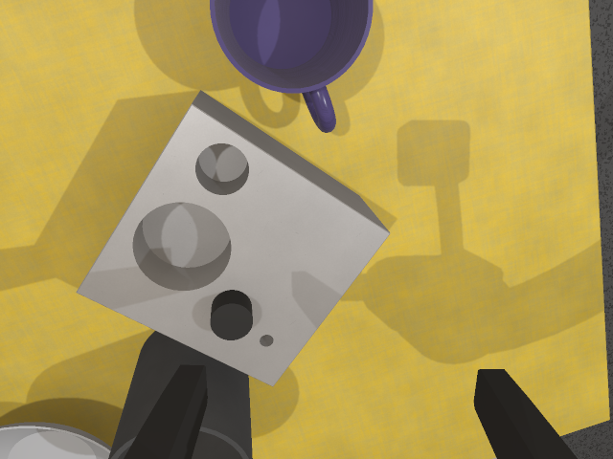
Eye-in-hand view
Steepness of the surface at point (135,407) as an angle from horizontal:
90°
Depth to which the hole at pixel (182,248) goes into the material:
31 mm
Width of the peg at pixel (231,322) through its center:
23 mm
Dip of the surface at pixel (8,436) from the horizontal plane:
39°
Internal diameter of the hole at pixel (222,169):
27 mm
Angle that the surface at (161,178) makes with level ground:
0°
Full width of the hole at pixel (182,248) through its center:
52 mm
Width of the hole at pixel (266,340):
8 mm
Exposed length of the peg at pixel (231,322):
16 mm
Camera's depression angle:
68°
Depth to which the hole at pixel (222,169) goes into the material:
27 mm
